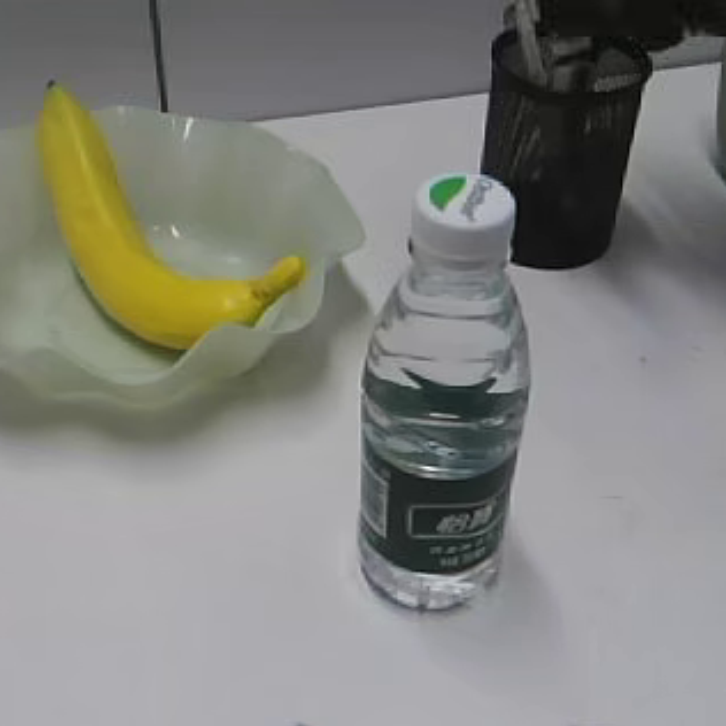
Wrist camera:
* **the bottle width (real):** 5.7 cm
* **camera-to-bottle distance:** 37.8 cm
